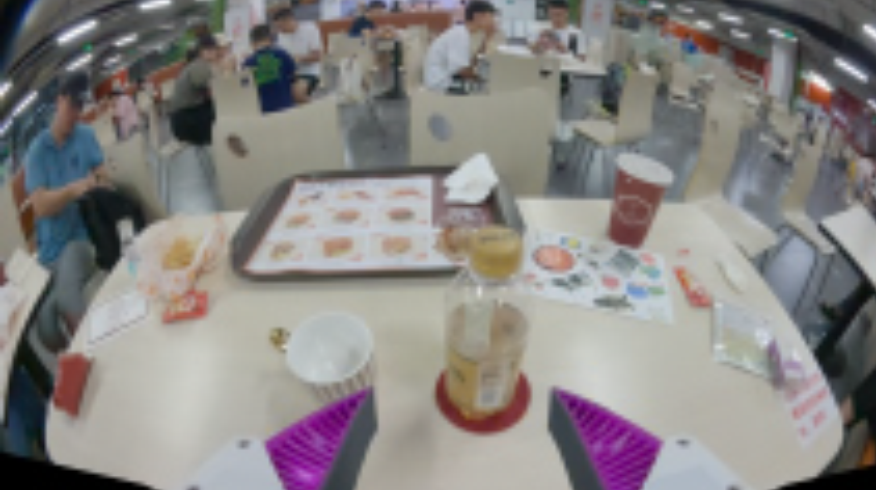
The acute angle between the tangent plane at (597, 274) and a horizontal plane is 1 deg.
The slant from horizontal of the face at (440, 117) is 75 deg.
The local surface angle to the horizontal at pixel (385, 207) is 1 deg.
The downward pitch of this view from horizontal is 37 deg.
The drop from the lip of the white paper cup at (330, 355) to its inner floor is 5 centimetres.
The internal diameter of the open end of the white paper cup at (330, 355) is 8 centimetres.
